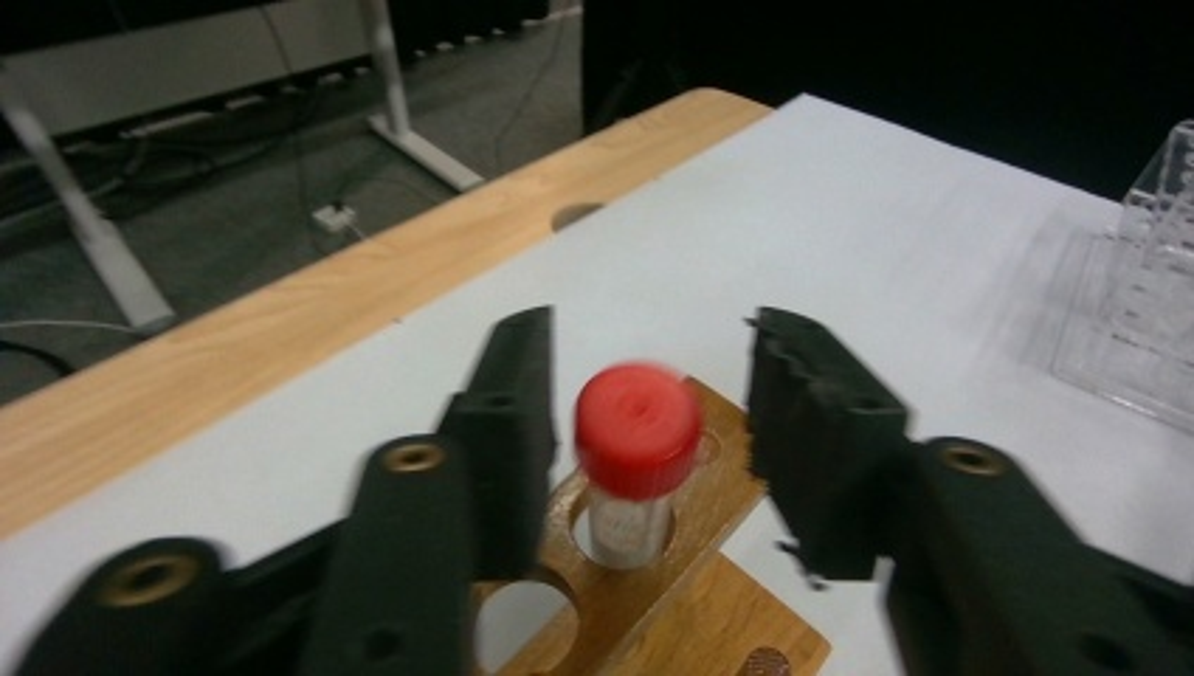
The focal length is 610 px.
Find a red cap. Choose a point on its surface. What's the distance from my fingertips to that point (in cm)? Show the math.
Where the fingertips would meet: at (649, 379), depth ~ 11.4 cm
Red cap: at (635, 401), depth ~ 8.2 cm
Forward = object depth - fingertip depth = 8.2 - 11.4 = -3.2 cm
Right of the fingertips ~ -0.4 cm
Down from the fingertips ~ 0.1 cm
Straight-line distance = sqrt(forward**2 + right**2 + down**2) = sqrt((-3.2)**2 + (-0.4)**2 + 0.1**2) = 3.2 cm
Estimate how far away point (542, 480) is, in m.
0.088
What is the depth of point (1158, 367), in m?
0.281
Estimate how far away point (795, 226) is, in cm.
37.2
